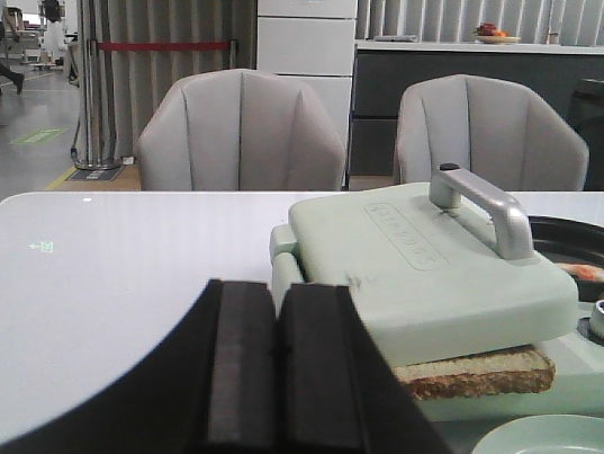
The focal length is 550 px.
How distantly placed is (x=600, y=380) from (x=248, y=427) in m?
0.378

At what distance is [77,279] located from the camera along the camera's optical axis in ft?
1.978

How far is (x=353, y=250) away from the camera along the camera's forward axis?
442 millimetres

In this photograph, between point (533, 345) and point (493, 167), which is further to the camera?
point (493, 167)

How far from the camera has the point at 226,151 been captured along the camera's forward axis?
1368 millimetres

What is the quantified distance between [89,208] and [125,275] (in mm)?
240

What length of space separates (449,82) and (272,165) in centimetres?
50.9

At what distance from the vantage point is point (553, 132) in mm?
1382

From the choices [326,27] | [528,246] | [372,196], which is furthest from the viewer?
[326,27]

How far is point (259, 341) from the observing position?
95 mm

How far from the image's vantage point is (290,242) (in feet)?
1.622

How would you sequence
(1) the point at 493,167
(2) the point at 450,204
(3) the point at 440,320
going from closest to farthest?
(3) the point at 440,320
(2) the point at 450,204
(1) the point at 493,167

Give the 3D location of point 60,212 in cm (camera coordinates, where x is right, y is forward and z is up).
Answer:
(-35.0, 78.9, 2.1)

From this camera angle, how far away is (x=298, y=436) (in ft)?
0.238

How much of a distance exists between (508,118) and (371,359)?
1.462 meters

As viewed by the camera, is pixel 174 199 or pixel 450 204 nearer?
pixel 450 204

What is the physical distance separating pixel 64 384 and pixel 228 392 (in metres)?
0.405

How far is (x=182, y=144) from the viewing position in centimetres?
130.7

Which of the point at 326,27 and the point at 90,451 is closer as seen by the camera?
the point at 90,451

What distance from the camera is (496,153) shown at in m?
1.434

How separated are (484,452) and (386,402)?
12.58 inches

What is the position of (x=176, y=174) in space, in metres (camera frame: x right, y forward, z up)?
(-0.300, 1.300, 0.126)

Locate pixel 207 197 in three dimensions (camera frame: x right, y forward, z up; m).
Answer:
(-0.155, 0.894, 0.048)
